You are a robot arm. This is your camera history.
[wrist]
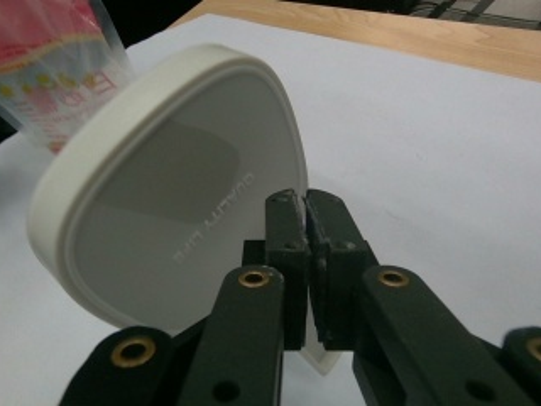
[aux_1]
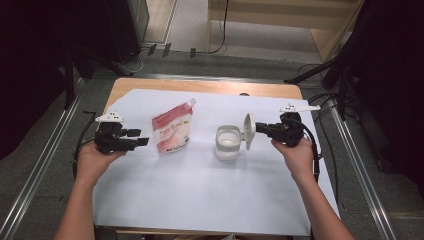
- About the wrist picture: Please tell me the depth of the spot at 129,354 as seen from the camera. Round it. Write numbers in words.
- Six centimetres.
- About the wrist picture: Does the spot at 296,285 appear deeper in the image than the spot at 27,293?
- Nope.
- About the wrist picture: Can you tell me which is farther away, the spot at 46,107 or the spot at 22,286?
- The spot at 22,286.
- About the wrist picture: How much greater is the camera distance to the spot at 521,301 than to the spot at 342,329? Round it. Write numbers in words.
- Eleven centimetres.
